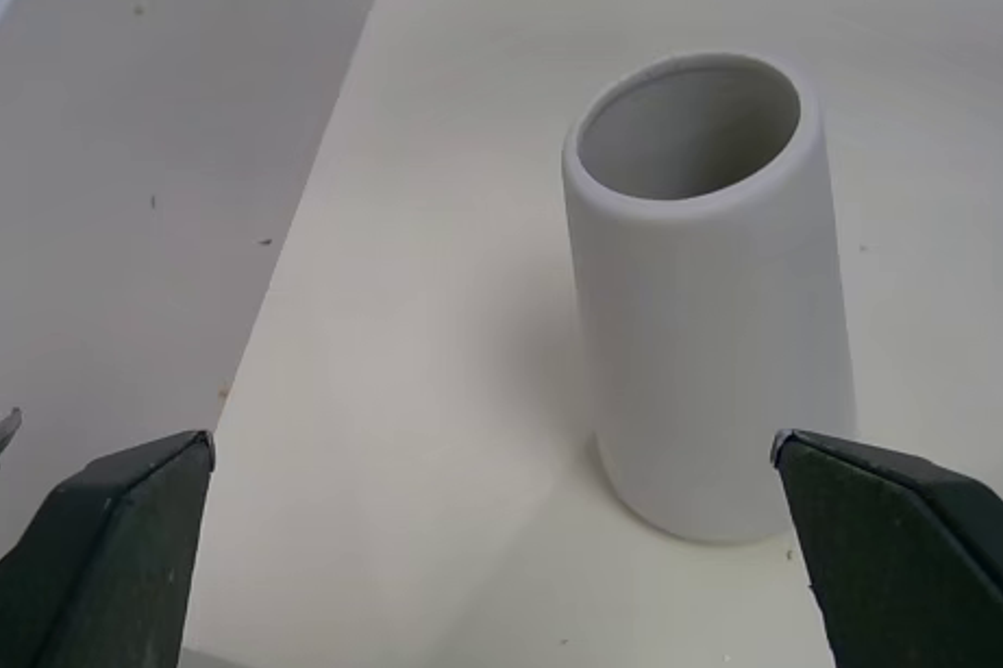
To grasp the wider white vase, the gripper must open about 6.5 centimetres.
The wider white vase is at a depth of 19.0 centimetres.
